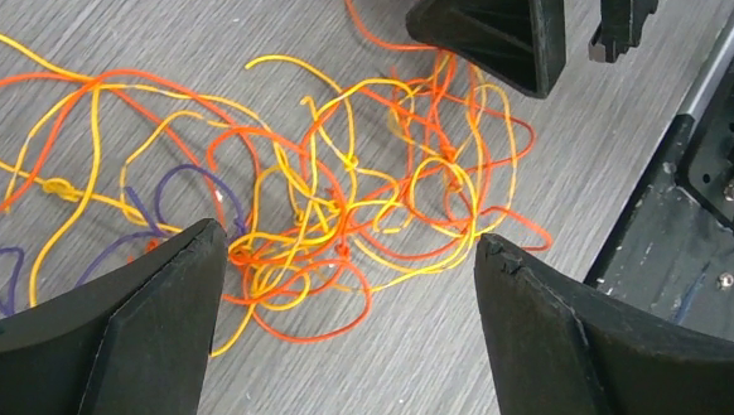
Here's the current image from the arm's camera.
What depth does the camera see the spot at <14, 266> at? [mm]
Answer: I'd estimate 220 millimetres.
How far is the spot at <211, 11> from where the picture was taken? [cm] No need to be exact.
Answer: Looks like 24 centimetres.
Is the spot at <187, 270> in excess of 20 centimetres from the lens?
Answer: No.
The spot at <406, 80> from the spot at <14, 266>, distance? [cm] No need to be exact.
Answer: Best guess: 20 centimetres.
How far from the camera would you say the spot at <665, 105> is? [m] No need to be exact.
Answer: Looks like 0.33 metres.
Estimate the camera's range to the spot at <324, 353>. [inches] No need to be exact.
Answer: Roughly 10 inches.
